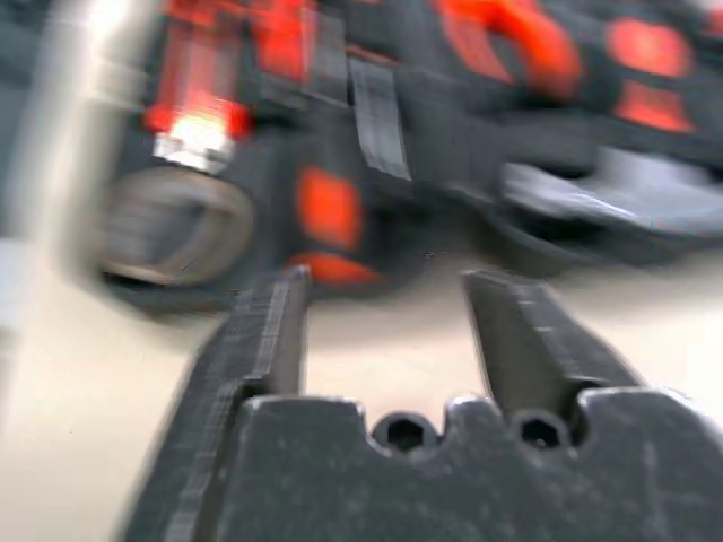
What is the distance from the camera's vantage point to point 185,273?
16.0 cm

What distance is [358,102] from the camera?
202 mm

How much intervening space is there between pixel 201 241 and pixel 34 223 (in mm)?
98

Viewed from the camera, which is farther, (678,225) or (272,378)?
(678,225)

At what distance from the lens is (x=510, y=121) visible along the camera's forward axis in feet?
0.611

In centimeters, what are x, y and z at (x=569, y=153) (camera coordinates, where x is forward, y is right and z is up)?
(17.5, 8.3, 4.4)

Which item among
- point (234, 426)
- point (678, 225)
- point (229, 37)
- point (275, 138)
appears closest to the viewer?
point (234, 426)

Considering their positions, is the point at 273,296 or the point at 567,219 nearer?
the point at 273,296

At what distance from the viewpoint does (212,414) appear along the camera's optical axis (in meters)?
0.063

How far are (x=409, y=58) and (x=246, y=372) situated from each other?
19.4 cm

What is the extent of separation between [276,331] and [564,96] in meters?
0.185

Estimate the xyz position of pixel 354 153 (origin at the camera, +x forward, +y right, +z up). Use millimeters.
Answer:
(184, -2, 46)

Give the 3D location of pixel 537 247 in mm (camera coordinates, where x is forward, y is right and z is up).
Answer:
(152, 61, 6)

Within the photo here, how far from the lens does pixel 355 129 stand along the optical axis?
192mm

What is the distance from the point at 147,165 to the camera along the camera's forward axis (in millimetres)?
190

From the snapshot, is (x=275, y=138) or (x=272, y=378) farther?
(x=275, y=138)

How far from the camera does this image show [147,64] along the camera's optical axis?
221 mm

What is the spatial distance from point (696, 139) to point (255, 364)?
0.630 feet

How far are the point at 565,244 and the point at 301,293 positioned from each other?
0.349 ft

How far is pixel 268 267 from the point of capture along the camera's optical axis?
0.159 meters

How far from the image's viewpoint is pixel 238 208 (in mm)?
176

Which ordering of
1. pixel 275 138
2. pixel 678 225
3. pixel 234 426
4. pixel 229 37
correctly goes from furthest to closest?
pixel 229 37
pixel 275 138
pixel 678 225
pixel 234 426

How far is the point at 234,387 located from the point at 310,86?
0.181 meters
